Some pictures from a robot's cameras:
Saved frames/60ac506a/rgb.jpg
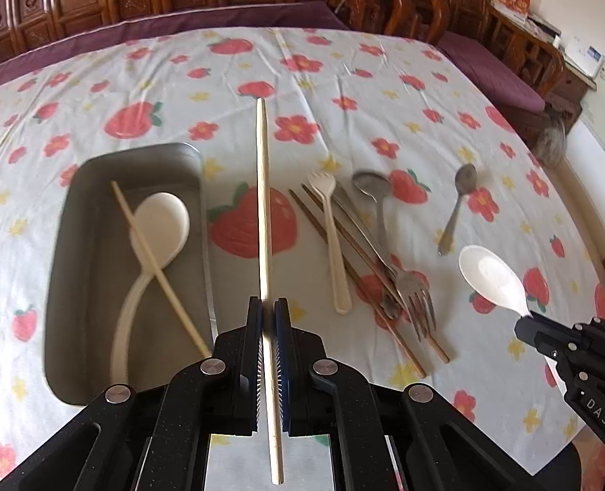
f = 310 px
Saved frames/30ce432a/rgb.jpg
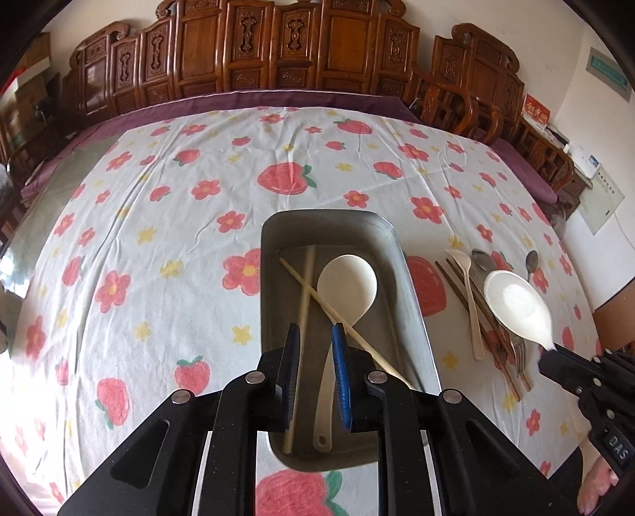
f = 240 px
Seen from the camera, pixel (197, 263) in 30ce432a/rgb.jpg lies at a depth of 241 mm.
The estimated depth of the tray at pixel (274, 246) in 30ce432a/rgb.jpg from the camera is 240 mm.
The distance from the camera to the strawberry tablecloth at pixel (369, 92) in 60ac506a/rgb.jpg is 412 mm.
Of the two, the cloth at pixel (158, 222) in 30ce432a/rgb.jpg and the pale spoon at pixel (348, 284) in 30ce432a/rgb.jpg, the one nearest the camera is the pale spoon.
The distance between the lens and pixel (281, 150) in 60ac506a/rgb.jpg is 322 mm.
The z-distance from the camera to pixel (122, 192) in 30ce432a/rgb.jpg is 295 mm.
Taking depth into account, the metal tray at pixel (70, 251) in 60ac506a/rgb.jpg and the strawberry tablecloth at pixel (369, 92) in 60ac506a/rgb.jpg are 431 mm apart.
